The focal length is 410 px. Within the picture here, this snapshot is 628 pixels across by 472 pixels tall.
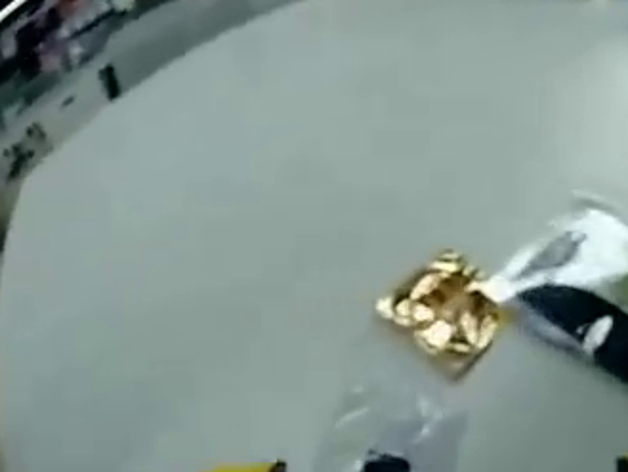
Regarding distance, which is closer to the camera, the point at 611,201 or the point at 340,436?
the point at 340,436

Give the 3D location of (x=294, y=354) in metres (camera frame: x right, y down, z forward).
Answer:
(-0.012, 0.065, 0.221)

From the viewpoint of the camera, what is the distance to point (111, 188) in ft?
1.584

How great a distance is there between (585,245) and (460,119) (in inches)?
6.97

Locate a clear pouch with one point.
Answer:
(394, 469)

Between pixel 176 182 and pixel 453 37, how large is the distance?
407mm

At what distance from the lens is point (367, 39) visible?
578 millimetres

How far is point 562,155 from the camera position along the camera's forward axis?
0.876 ft

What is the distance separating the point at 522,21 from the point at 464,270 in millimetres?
520

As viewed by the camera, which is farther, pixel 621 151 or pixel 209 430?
pixel 621 151

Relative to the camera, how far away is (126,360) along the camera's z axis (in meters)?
0.265

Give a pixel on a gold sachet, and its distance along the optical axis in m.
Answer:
(445,312), 0.205 m

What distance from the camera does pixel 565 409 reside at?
146 mm

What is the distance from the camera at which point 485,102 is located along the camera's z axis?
13.76 inches

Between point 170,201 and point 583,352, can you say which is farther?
point 170,201

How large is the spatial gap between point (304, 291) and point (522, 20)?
1.870ft

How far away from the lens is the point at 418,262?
0.237 metres

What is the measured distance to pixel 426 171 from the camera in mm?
297

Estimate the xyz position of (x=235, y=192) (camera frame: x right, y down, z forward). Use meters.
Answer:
(-0.072, -0.040, 0.360)
